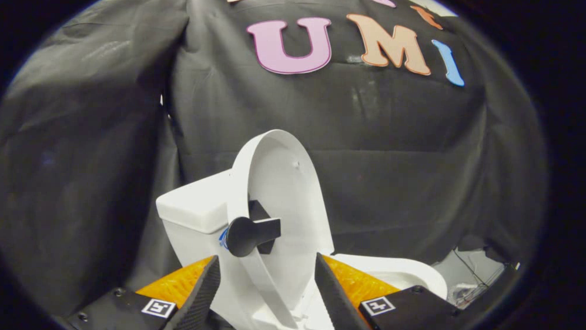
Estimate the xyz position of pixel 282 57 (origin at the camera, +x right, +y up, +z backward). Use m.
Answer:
(-0.025, 0.454, -0.601)

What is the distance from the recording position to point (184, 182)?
629 millimetres

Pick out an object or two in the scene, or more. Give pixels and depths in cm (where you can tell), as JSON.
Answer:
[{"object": "white tank", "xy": [193, 206], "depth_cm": 21.6}, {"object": "white toilet", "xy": [295, 313]}, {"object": "black handle", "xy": [248, 233]}, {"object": "floor", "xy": [469, 272]}]

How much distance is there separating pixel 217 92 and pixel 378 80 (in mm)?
595

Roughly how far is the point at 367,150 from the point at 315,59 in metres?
0.42

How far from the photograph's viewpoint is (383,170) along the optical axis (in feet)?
2.23

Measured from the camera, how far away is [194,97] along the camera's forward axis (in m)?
0.62

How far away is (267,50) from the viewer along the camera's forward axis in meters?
0.59

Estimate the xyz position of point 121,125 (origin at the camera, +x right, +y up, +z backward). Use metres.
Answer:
(-0.453, 0.143, -0.356)

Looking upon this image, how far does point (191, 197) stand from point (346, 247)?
0.71 meters

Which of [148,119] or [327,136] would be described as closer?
[148,119]

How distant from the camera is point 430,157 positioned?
668 mm

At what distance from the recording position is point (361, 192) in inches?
27.25

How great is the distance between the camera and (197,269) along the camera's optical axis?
102 mm

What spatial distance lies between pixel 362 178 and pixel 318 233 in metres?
0.29

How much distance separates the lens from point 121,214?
1.082ft

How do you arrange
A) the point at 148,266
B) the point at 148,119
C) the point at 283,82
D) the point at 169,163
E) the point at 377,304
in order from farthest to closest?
1. the point at 283,82
2. the point at 169,163
3. the point at 148,119
4. the point at 148,266
5. the point at 377,304

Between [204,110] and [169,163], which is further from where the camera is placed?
[204,110]
